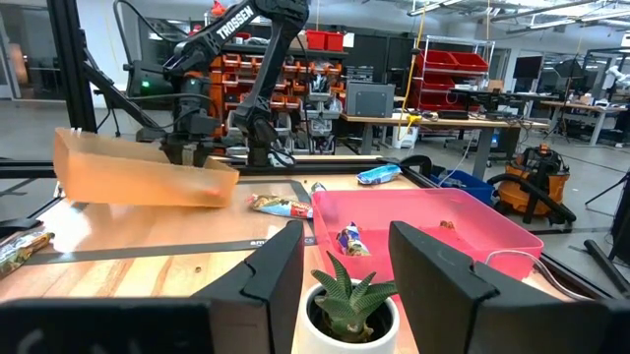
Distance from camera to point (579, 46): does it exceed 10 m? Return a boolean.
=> false
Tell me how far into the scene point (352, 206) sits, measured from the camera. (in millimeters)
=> 506
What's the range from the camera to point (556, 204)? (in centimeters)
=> 248.2
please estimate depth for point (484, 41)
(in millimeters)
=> 4896
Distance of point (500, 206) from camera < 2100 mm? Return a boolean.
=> false
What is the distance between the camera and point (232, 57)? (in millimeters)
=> 2272
